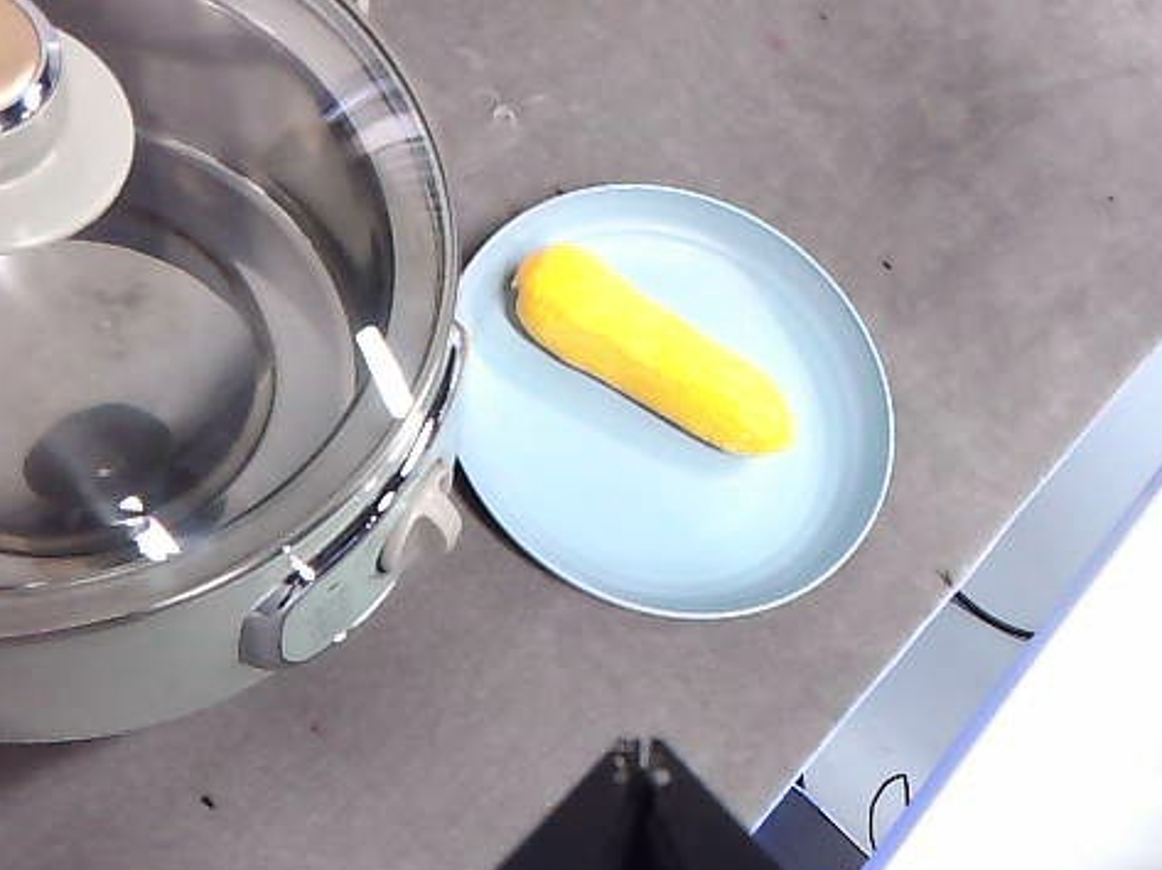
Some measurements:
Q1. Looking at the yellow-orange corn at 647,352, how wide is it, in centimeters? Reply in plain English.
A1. The width of the yellow-orange corn at 647,352 is 4.0 cm.

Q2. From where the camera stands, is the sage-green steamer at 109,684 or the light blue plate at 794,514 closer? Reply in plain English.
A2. Of the sage-green steamer at 109,684 and the light blue plate at 794,514, the lower depth value goes to the sage-green steamer.

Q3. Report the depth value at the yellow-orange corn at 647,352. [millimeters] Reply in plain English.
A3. Measured from the camera, the yellow-orange corn at 647,352 is 456 mm away.

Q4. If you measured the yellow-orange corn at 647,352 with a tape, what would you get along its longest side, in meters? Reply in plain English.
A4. The physical length of the yellow-orange corn at 647,352 comes to roughly 0.136 m.

